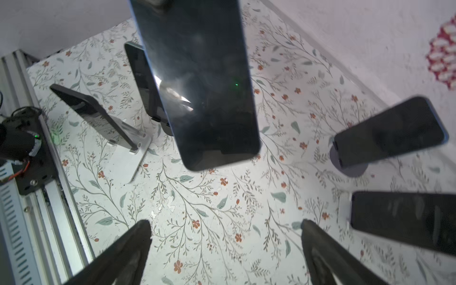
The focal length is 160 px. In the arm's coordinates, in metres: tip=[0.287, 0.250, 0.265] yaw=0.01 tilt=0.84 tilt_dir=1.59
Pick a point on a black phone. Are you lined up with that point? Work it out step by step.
Black phone: pixel (414, 219)
Going straight down, the gripper lands at: (226, 212)
Offset right in the image ≈ 0.266 m
Offset up in the image ≈ -0.007 m
Image right, in the arm's axes = (cos(yaw), sin(yaw)) = (cos(0.01), sin(0.01)) = (1.000, 0.010)
Image up, in the arm's axes = (-sin(yaw), cos(yaw)) = (-0.010, 1.000)
Move = offset right × image right + offset up × image up = 0.266 × (1.000, 0.010) + (-0.007) × (-0.010, 1.000) = (0.266, -0.004) m
New position = tip + move = (0.287, 0.250) + (0.266, -0.004) = (0.553, 0.246) m
Distance to move = √(0.266² + (-0.004)²) = 0.266 m
Lined up (within 0.02 m)? 0.266 ≥ 0.02, so no
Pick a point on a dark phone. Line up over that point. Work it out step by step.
Dark phone: pixel (83, 103)
Going straight down, the gripper lands at: (226, 212)
Offset right in the image ≈ -0.196 m
Offset up in the image ≈ 0.135 m
Image right, in the arm's axes = (cos(yaw), sin(yaw)) = (cos(0.01), sin(0.01)) = (1.000, 0.010)
Image up, in the arm's axes = (-sin(yaw), cos(yaw)) = (-0.010, 1.000)
Move = offset right × image right + offset up × image up = -0.196 × (1.000, 0.010) + 0.135 × (-0.010, 1.000) = (-0.197, 0.133) m
New position = tip + move = (0.287, 0.250) + (-0.197, 0.133) = (0.090, 0.383) m
Distance to move = √((-0.197)² + 0.133²) = 0.238 m
Already lined up (within 0.02 m)? 0.238 ≥ 0.02, so no
